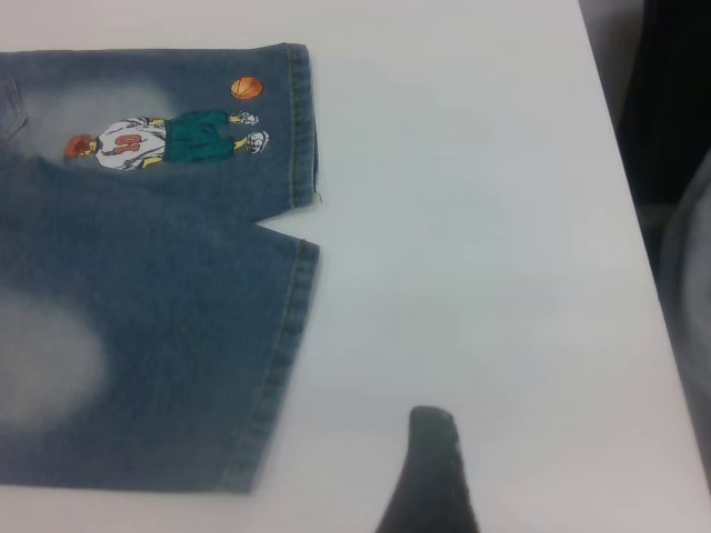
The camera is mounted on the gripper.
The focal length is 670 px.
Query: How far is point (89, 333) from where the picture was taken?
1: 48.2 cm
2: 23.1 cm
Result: 1
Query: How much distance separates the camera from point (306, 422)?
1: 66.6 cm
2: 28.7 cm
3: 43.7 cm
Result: 3
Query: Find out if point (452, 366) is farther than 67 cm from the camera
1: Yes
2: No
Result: 2
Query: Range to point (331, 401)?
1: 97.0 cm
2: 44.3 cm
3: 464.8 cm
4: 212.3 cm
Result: 2
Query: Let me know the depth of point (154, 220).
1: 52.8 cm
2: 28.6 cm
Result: 1
